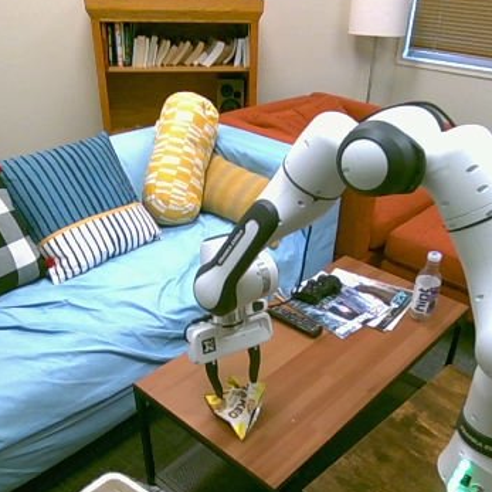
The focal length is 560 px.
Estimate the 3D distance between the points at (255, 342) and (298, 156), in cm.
47.1
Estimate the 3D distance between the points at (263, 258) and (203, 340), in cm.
21.6
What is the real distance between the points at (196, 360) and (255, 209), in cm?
37.7
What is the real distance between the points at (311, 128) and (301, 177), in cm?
7.6
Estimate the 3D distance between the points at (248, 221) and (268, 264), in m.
0.16
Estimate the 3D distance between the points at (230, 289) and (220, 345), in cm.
21.6
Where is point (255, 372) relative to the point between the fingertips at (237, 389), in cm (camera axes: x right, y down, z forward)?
4.1, -3.8, 0.3
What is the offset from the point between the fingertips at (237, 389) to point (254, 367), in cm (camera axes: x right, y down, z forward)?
3.8, -4.8, -0.1
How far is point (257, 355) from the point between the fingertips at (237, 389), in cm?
8.9
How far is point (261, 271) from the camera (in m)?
1.08
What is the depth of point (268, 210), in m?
0.92
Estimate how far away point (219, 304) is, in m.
1.03
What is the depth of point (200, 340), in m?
1.17
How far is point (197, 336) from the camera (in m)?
1.16
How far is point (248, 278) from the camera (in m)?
1.05
